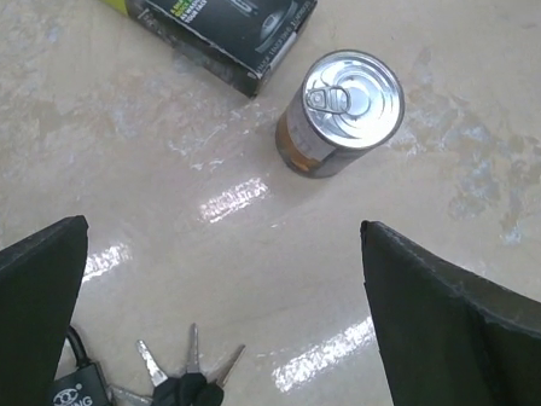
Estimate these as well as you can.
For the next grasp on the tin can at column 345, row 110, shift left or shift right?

My answer: right.

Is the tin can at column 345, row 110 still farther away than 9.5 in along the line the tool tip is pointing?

no

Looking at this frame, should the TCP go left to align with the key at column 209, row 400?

yes

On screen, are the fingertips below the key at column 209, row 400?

No.

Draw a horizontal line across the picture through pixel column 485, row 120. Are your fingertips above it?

No.

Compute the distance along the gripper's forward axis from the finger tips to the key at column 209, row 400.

The key at column 209, row 400: 18 mm.

